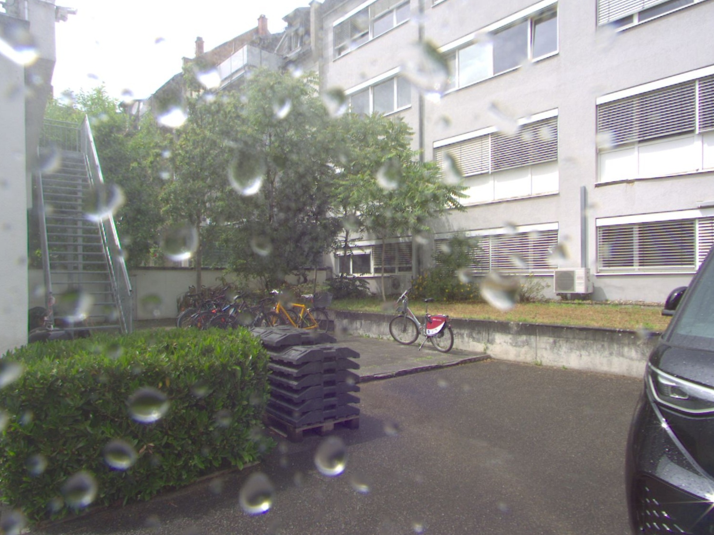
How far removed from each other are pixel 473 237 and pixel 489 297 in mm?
2002

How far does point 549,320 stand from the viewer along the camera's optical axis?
8.80 meters

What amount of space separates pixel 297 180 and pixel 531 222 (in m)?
6.89

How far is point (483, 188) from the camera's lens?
15.3 meters

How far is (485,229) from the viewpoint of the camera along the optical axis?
15.1m

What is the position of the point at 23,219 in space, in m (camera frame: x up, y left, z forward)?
(0.45, 3.23, 4.39)

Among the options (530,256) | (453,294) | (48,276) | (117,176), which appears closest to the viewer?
(48,276)

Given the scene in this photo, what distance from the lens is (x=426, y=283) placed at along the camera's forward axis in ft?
45.8

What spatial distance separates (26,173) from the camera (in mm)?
4374

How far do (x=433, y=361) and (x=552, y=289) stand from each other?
6849 mm

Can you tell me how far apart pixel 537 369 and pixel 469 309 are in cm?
353

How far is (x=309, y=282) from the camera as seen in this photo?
18.7m

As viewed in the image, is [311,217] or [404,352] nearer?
[404,352]

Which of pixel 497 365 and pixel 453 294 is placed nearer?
pixel 497 365

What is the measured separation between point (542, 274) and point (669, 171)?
3.89 metres

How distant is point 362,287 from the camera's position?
1574 cm

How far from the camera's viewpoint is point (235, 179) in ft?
39.8

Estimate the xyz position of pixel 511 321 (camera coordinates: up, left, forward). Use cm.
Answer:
(-95, -278, 860)

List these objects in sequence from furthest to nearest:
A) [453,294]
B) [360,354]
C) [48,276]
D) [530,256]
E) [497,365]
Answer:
[530,256] → [453,294] → [360,354] → [497,365] → [48,276]

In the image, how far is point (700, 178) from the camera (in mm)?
11145

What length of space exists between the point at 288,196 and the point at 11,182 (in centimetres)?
924

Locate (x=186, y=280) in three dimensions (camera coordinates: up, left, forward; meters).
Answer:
(-0.46, 6.09, 16.49)
